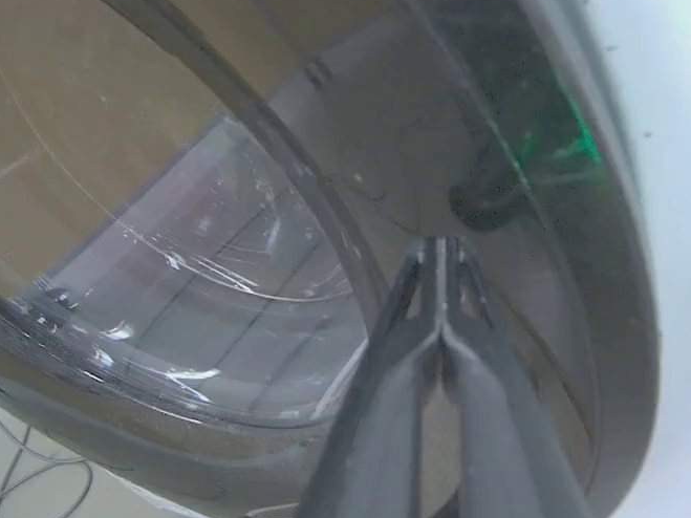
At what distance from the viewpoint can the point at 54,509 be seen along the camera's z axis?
786 millimetres

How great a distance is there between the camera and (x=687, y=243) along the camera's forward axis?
0.395 ft

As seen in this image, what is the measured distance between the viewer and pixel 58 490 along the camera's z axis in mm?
812

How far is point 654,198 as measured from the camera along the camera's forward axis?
0.116m

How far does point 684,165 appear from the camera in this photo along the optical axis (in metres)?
0.108

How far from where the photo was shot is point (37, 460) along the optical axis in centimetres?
87.4

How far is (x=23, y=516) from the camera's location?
31.41 inches

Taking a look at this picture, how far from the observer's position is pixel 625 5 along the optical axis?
9.2cm
